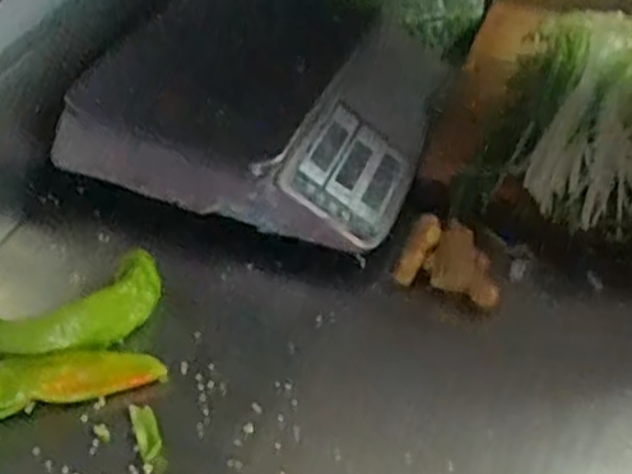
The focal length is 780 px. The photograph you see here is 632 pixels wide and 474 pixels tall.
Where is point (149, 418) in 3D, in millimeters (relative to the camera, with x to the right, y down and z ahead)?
(-138, 150, 650)

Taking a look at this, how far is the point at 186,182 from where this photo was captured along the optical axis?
0.776m

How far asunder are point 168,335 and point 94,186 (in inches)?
7.17

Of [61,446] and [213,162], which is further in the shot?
[213,162]

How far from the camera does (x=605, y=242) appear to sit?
0.721m

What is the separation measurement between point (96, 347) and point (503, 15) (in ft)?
2.217

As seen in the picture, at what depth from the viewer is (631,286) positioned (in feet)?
2.378

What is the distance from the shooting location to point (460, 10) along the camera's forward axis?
3.481 ft

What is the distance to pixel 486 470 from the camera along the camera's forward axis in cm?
62.6

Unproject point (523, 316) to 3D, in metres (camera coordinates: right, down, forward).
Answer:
(0.202, 0.078, 0.754)

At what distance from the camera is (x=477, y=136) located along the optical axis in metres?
0.778

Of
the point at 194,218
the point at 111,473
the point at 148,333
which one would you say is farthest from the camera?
the point at 194,218

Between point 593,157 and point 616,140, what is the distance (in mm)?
32

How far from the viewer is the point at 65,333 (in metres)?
0.685

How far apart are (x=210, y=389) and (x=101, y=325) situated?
0.112 metres

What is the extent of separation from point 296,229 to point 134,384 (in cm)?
20.9

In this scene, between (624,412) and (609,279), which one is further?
(609,279)

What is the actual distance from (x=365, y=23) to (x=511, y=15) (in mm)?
430

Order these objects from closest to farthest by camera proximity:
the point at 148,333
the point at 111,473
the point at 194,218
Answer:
the point at 111,473, the point at 148,333, the point at 194,218

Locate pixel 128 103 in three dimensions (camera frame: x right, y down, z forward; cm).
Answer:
(-17.5, -12.4, 73.4)

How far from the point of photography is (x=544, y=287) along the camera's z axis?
29.29 inches

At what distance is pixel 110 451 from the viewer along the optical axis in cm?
63.5

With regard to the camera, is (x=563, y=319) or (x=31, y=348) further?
(x=563, y=319)
